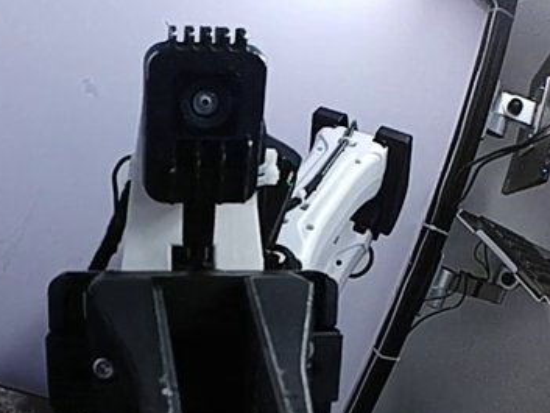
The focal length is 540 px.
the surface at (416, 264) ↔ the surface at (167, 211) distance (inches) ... 25.2
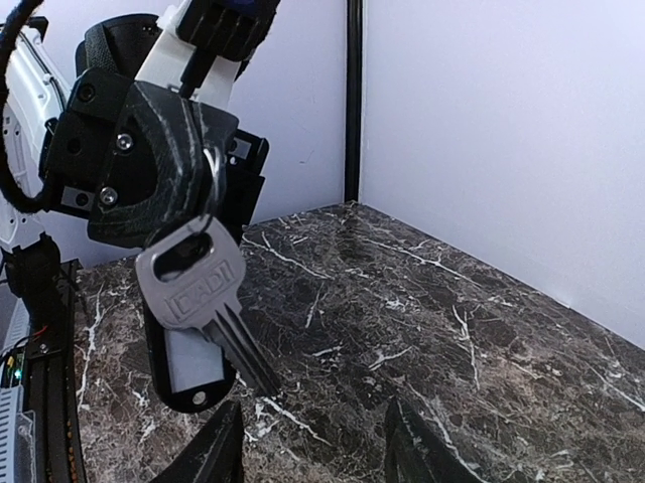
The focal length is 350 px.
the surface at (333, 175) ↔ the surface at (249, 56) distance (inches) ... 31.8
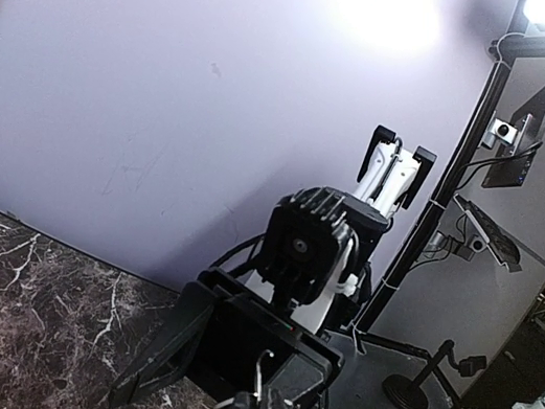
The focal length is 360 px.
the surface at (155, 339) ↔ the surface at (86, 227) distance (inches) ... 23.0
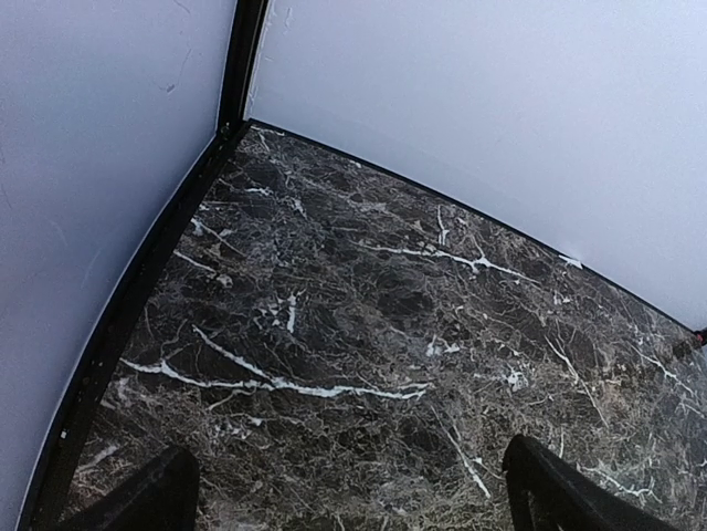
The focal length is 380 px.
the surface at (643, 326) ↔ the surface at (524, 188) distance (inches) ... 14.9
